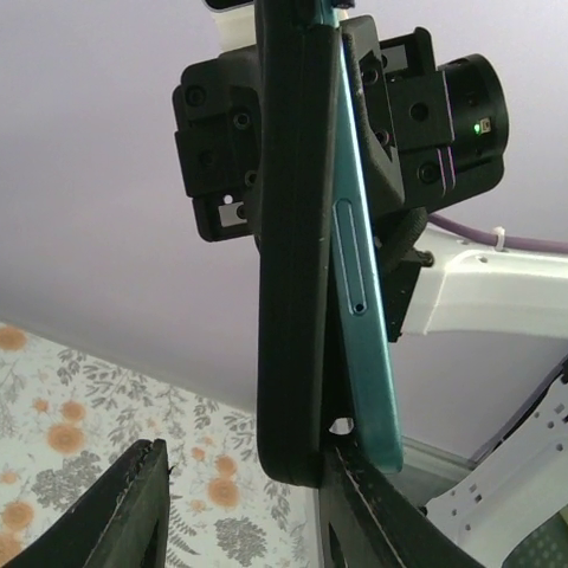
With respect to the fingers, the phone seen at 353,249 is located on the right.
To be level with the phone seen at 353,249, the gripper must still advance 9 millimeters.
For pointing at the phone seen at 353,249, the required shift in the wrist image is up.
